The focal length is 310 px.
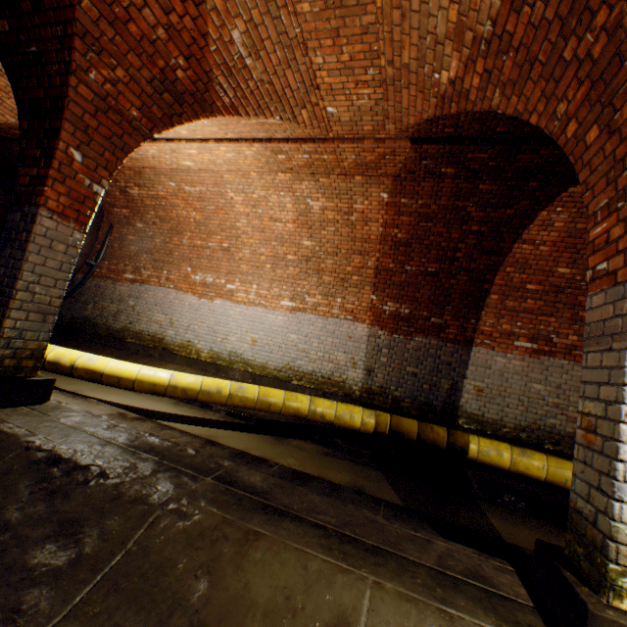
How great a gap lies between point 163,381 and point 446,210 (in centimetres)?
573

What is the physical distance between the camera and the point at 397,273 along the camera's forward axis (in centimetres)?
675

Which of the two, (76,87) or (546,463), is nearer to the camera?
(76,87)

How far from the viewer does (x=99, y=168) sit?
3.38 metres

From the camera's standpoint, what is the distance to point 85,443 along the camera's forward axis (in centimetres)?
247

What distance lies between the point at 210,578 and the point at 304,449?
11.6 feet

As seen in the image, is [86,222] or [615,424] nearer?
[615,424]

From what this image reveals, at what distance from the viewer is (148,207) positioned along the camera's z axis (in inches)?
327

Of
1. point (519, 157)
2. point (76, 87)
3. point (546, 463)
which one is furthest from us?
point (546, 463)

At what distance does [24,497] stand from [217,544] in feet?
4.15

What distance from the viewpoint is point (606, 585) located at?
4.83 feet

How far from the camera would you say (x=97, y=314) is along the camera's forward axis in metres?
9.20

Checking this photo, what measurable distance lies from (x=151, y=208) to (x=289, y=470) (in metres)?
7.67

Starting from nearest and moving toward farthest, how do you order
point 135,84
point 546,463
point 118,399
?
point 135,84 → point 546,463 → point 118,399

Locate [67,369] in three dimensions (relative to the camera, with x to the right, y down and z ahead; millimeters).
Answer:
(-3850, 880, 4898)

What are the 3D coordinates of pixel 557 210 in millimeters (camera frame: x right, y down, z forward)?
(4029, -1704, 5168)

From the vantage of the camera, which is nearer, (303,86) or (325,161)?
(303,86)

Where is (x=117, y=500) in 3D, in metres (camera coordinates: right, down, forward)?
(-1.21, 1.15, 1.93)

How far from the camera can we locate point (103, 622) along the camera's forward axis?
1.37 m

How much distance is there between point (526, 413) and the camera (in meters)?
5.88

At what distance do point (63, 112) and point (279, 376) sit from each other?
227 inches

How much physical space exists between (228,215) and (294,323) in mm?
3072

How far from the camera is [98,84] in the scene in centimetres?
304
